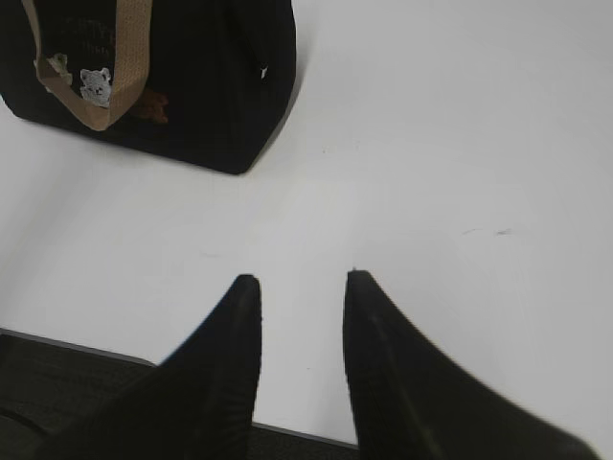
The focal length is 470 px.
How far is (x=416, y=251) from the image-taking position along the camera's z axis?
0.37 meters

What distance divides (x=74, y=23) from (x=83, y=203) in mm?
154

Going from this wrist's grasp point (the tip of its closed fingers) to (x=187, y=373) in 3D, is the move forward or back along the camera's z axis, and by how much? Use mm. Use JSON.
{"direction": "back", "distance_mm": 46}

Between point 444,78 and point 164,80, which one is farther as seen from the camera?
point 444,78

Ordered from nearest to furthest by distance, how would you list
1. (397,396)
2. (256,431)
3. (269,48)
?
1. (397,396)
2. (256,431)
3. (269,48)

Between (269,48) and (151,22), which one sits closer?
(151,22)

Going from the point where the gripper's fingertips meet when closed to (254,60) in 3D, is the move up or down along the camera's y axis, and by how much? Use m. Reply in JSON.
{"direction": "up", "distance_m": 0.144}

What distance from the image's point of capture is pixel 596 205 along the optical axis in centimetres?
39.1

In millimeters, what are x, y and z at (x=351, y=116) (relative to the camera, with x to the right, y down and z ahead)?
(42, -94, 461)

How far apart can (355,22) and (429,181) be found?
9.38 inches

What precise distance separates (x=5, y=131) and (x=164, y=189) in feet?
0.61

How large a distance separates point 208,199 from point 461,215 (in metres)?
0.22

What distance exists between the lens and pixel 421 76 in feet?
1.60

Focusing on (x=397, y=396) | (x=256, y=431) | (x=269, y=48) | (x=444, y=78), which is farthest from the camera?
(x=444, y=78)

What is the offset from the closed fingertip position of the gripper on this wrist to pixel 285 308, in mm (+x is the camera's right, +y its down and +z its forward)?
(-16, 46, 231)

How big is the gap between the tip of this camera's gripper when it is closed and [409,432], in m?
0.06

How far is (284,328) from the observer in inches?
13.52

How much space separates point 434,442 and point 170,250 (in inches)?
13.83

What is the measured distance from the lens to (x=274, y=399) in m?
0.32

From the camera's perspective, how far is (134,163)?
0.44 m

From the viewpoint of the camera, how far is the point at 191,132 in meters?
0.39

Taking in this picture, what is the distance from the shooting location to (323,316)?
13.66 inches

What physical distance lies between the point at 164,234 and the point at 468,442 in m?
0.36

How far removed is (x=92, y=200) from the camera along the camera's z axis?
415 millimetres

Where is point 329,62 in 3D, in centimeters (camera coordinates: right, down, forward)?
(2.3, -16.1, 50.6)

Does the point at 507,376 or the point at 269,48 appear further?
the point at 269,48

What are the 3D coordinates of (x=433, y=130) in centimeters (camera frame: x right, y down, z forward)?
(11.8, -7.7, 44.5)
